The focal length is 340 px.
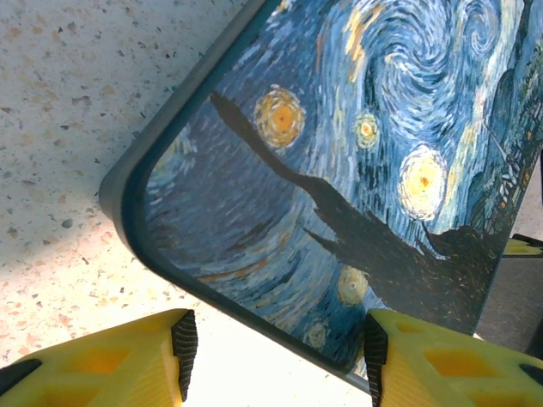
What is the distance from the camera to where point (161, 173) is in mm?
65

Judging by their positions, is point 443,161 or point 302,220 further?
point 443,161

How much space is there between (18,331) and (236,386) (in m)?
0.092

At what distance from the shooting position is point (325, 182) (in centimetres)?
8.4

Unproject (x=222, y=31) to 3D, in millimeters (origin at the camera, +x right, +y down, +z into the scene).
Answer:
(-21, -74, 143)

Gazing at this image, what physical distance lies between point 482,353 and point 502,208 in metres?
0.086

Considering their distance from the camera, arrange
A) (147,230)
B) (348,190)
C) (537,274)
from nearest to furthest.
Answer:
1. (147,230)
2. (348,190)
3. (537,274)

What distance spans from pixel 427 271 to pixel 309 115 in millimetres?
64

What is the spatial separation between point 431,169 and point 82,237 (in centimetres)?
12.1

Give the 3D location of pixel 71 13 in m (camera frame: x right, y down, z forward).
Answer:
(-0.069, -0.065, 0.114)

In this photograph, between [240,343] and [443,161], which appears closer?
[443,161]

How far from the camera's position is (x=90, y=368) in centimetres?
6.8

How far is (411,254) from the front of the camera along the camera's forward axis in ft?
0.334

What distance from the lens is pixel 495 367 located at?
6.1cm

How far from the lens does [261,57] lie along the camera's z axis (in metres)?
0.075

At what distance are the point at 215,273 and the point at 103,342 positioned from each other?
2.8cm

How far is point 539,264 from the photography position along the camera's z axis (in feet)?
0.501

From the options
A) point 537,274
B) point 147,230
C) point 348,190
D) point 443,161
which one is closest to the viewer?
point 147,230

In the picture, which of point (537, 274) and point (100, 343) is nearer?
point (100, 343)

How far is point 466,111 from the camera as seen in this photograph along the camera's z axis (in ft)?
0.368

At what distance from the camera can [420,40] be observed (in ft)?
0.321

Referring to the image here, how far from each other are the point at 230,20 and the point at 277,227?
0.110 m

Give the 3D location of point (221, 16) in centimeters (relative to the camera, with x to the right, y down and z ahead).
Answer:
(-2.2, -8.0, 14.3)
